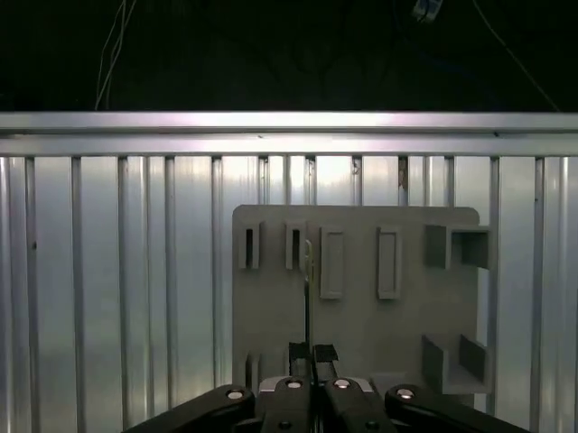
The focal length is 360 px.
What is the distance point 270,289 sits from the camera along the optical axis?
0.981 feet

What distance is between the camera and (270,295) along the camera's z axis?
29.9cm

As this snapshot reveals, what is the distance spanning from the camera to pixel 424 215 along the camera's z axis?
0.30m

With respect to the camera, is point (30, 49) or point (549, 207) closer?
point (549, 207)

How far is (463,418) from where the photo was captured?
0.305 feet

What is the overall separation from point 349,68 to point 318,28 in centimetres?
15.5

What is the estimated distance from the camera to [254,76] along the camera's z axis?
1.06 metres

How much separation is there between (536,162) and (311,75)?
86.1cm

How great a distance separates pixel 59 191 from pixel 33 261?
0.212 feet

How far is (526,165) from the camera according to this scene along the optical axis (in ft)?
1.00

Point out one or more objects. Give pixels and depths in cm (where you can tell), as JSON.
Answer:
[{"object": "ram", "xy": [308, 280]}, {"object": "grey fixture plate", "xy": [360, 316], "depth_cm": 30.0}]

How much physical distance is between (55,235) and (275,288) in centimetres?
19.2

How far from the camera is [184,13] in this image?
1073 mm

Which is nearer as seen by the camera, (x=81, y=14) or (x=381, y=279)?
(x=381, y=279)

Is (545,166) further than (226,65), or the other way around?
(226,65)

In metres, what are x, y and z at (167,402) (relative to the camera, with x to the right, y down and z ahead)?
(-0.104, 0.158, 0.309)

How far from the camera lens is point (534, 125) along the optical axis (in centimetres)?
30.4

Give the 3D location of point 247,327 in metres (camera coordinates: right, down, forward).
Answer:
(-0.034, 0.089, 0.300)
